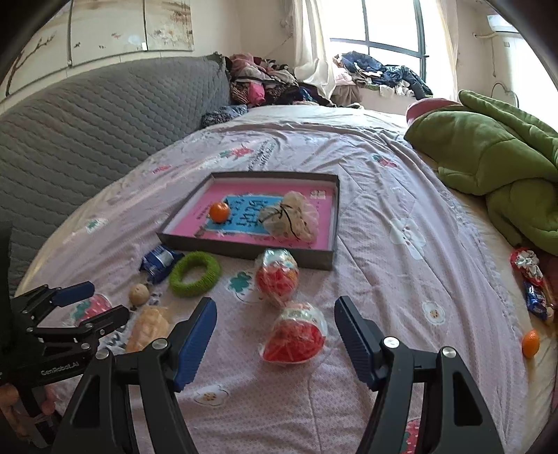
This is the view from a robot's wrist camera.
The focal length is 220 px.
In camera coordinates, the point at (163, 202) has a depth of 463 millimetres.
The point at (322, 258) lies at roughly 277 millimetres from the camera.
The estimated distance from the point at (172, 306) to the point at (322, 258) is 210 millimetres.
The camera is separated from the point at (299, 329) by 175 millimetres.
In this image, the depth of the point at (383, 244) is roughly 303 millimetres.
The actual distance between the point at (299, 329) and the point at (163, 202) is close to 449 millimetres.
